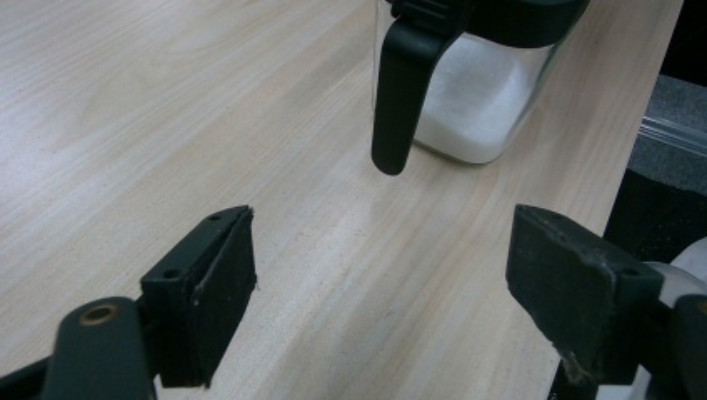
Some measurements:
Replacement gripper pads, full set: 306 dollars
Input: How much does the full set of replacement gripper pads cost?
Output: The full set costs 306 dollars.
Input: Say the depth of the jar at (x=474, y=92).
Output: 15 cm
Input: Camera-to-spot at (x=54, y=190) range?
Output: 17 cm
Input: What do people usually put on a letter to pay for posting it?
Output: A postage stamp.
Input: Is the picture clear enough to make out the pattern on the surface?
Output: Yes, the image is clear enough to show the streaky grain, though it looks a little soft.
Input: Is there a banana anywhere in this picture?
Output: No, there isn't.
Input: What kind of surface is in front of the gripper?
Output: It is a pale tabletop with a wood-grain look.
